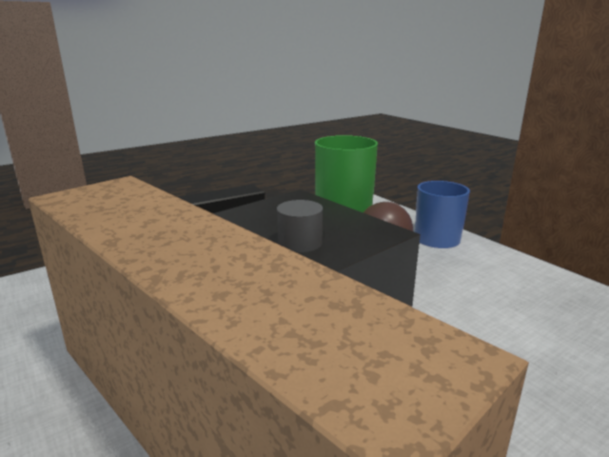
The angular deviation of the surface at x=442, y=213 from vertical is 1 deg.
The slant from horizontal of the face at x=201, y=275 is 0 deg.
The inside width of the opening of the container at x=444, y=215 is 4 cm.
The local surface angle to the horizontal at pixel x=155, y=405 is 90 deg.
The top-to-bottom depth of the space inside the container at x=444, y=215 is 4 cm.
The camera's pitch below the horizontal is 24 deg.
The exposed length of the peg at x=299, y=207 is 2 cm.
